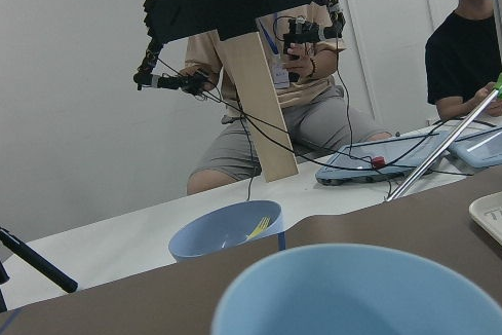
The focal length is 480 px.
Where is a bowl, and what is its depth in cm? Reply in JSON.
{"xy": [224, 228], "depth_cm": 87.6}
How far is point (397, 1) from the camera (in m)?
2.492
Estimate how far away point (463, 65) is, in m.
1.648
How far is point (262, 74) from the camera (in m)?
1.234
